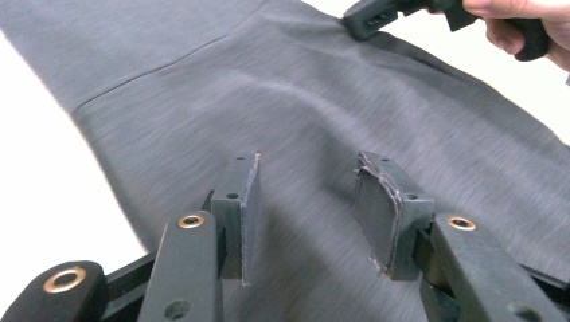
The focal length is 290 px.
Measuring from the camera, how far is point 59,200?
0.16 metres

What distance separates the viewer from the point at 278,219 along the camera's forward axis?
17.0 cm

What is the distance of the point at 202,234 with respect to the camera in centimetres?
6.6

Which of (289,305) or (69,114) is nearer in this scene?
(289,305)

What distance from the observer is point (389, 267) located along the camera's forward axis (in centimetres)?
8.3

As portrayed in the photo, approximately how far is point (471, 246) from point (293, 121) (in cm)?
15.7

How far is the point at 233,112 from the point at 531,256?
21.1 cm

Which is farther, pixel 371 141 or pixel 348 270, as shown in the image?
pixel 371 141

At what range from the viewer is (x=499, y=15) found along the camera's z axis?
189mm

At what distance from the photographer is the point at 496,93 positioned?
10.01 inches

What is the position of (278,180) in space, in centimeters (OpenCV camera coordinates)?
(-0.4, 1.2, 18.3)

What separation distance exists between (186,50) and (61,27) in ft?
0.32

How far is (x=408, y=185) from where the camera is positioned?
0.08 meters

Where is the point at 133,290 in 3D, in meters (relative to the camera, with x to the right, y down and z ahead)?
(-0.034, 0.029, 0.065)

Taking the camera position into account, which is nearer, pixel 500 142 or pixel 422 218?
pixel 422 218

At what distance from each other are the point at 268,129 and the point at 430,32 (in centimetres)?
25.8

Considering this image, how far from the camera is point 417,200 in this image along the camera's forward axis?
0.08m

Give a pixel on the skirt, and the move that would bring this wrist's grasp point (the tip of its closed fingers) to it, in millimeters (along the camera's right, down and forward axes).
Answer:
[269, 86], offset (-22, -60, 114)
